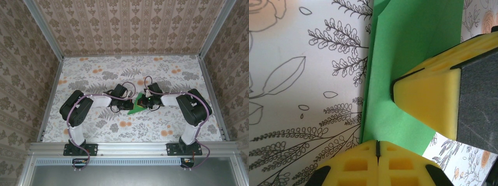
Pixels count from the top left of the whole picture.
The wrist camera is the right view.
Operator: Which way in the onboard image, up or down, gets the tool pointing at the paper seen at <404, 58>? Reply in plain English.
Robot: Move up in the image.
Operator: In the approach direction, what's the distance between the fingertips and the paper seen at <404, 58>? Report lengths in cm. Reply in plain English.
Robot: Looks like 2.9 centimetres.
